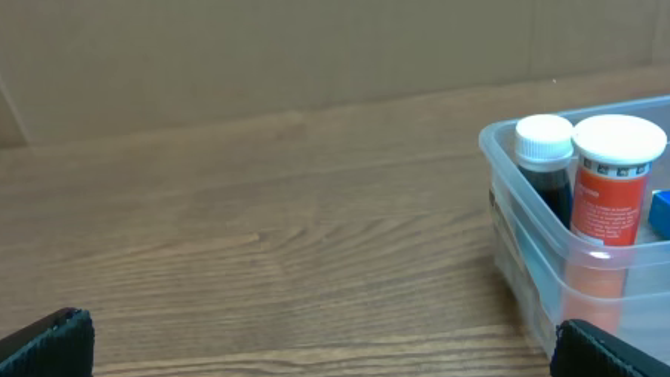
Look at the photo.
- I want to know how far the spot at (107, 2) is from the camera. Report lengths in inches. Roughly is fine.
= 22
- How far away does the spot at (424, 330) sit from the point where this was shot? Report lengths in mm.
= 300
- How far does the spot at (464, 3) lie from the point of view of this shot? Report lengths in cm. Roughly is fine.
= 56
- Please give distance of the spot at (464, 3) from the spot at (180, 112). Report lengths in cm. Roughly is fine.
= 38
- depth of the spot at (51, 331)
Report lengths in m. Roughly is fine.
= 0.08
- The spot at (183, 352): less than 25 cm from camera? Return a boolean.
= False
